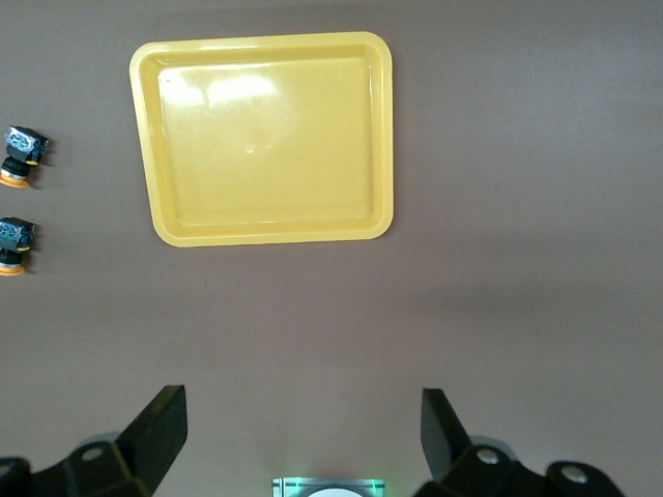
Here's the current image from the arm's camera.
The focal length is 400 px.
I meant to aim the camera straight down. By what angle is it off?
Roughly 14 deg
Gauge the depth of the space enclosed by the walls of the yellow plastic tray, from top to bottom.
Roughly 0.026 m
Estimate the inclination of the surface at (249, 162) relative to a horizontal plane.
Roughly 1 deg
